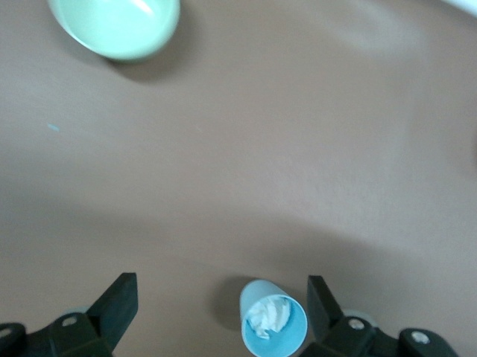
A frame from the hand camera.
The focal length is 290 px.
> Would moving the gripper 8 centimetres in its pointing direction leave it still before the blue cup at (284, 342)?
yep
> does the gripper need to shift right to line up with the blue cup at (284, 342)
yep
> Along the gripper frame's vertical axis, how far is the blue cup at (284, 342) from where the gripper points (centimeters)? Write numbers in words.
down fifteen centimetres
